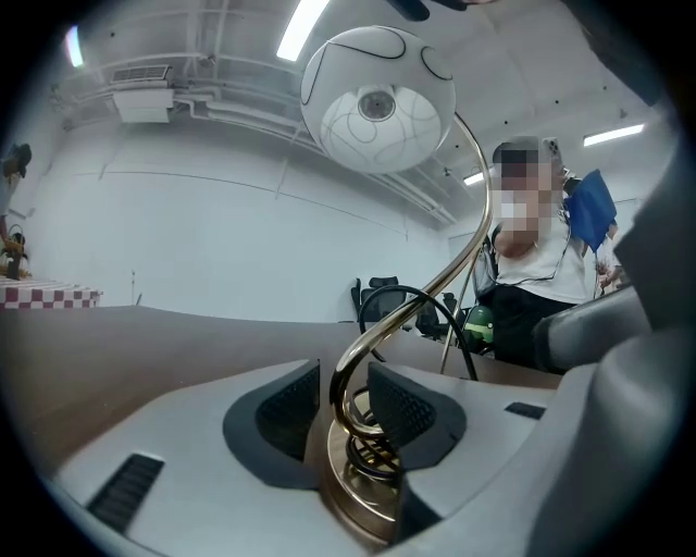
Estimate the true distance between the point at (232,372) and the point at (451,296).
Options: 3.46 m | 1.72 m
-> 3.46 m
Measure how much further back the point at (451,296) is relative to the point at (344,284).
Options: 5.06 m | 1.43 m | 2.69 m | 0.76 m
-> 0.76 m
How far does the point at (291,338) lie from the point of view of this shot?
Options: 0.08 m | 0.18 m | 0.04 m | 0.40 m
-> 0.40 m
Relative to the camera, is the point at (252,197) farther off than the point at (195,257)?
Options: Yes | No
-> Yes
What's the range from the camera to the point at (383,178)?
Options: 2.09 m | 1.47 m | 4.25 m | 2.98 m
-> 2.09 m
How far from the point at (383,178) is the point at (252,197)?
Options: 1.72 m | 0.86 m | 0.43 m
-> 1.72 m
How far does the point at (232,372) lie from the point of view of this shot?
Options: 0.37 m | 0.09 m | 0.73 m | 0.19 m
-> 0.19 m
